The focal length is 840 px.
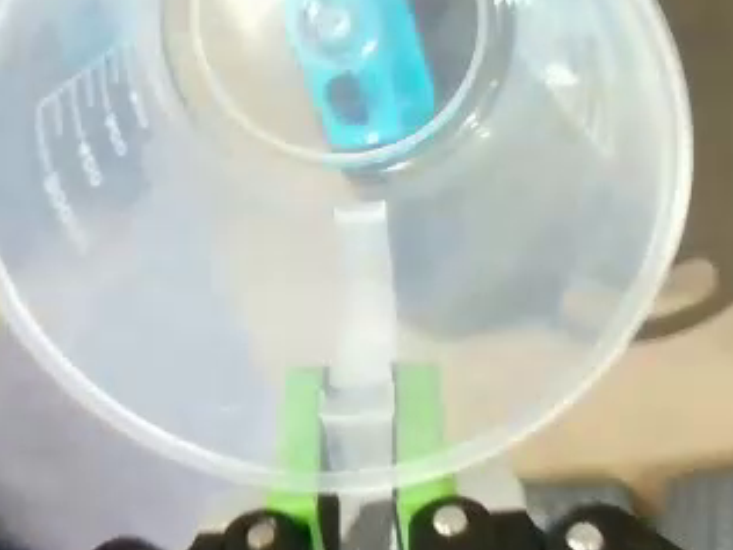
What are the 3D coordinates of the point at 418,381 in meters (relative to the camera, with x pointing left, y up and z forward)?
(-0.009, -0.017, 0.137)

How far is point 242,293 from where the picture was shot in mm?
154

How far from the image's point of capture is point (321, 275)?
6.55 inches

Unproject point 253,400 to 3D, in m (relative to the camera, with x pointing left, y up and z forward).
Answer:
(0.018, -0.020, 0.133)

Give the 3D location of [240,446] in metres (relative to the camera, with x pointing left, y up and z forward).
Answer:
(0.018, -0.026, 0.123)

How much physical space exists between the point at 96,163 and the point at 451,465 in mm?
73

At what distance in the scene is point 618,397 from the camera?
1.681 ft

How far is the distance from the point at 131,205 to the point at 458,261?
2.42 inches

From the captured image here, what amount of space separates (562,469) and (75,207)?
1.597 ft

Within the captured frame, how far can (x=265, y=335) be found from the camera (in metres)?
0.148

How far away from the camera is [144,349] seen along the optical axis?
0.127 m

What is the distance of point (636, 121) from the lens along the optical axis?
0.114m

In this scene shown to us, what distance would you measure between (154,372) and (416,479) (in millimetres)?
43

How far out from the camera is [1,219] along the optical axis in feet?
0.346

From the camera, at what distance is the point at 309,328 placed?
0.152m

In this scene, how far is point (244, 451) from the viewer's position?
0.123 meters
